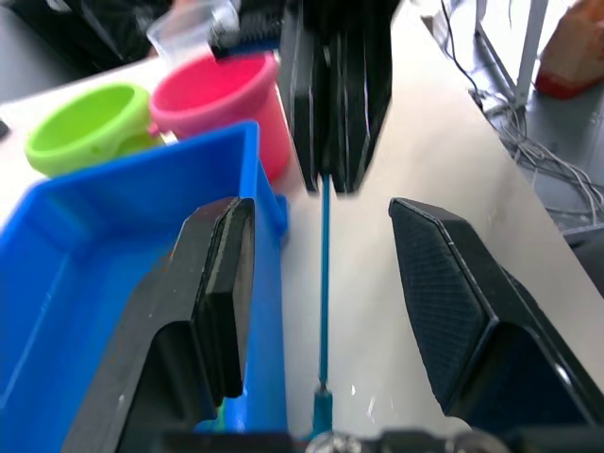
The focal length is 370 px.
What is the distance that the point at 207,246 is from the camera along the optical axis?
65mm

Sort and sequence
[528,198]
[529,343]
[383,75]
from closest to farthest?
[529,343]
[383,75]
[528,198]

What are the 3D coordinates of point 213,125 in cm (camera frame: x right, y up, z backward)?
(-6.6, 7.5, -28.1)

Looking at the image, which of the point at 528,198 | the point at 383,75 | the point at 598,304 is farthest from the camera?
the point at 528,198

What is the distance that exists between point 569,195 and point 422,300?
1.170 metres

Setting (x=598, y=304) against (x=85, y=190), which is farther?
(x=85, y=190)

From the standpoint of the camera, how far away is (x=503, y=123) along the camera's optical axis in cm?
122.9

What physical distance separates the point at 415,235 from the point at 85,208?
30.7cm

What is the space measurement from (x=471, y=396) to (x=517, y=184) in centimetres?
26.8

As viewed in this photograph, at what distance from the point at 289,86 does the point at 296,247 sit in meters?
0.188

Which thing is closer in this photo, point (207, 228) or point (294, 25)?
point (207, 228)

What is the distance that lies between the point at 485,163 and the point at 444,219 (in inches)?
10.82

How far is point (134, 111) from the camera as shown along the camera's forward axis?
0.311 meters

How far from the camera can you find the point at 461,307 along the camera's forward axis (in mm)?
61

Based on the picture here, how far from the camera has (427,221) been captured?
0.075 m

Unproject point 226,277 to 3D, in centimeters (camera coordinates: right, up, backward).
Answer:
(-1.2, -0.9, -6.0)

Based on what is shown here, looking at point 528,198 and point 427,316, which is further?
point 528,198

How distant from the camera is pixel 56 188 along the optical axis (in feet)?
0.952

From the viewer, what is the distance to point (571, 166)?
1048mm

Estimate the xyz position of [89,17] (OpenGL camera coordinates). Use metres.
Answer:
(-0.523, 0.509, -0.903)

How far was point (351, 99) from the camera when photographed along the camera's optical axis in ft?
0.362

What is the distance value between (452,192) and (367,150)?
0.694ft

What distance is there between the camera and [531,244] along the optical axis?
0.245 m
